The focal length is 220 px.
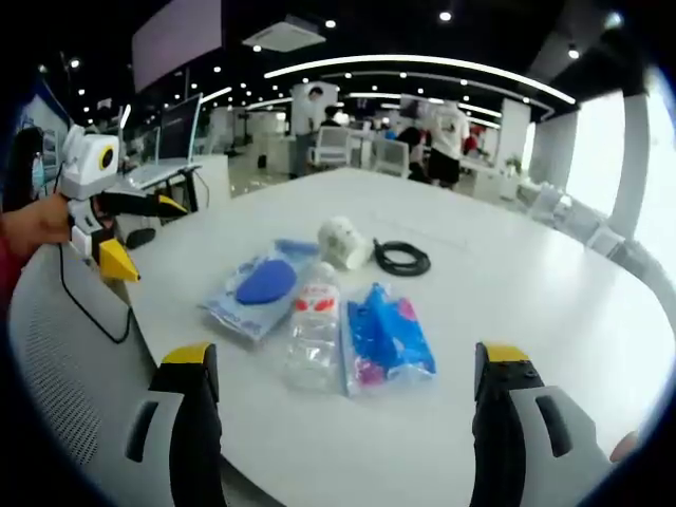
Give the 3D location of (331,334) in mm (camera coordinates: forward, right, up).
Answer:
(219, -12, -88)

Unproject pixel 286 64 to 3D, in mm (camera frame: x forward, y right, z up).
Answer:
(3777, -1306, 4297)

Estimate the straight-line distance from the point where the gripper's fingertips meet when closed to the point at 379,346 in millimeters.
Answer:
114

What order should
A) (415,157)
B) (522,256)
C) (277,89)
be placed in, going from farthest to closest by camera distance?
(277,89)
(415,157)
(522,256)

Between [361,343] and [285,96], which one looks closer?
[361,343]

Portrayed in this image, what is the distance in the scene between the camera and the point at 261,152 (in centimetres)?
471.3

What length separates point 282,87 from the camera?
4572 mm

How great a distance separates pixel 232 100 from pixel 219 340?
20.156 feet

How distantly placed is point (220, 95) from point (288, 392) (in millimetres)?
6259

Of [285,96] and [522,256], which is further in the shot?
[285,96]

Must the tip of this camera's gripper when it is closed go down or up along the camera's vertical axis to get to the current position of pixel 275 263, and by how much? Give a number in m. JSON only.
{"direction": "up", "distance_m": 0.031}

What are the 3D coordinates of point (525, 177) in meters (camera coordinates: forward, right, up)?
(2.335, 2.666, 1.042)

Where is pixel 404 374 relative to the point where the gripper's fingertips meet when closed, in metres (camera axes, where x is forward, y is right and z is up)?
(0.061, 0.049, -0.067)

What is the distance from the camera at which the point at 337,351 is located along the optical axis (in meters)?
0.245

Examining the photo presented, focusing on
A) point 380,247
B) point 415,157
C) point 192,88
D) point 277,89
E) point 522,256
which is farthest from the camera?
point 277,89

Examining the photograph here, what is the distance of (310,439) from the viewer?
14.9cm

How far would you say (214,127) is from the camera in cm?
397.7

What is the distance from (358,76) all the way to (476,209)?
18.832 ft

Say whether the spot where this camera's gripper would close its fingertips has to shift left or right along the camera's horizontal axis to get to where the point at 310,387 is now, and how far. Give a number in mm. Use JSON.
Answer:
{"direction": "left", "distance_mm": 46}

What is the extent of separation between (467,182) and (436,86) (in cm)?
321.0

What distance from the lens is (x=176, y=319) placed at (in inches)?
9.75

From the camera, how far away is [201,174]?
1.649 metres

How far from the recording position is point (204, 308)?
0.831 feet

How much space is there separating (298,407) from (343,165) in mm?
3131

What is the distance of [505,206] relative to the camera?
2.391 metres

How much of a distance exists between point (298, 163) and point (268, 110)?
2.385 metres

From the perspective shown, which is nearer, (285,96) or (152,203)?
(152,203)
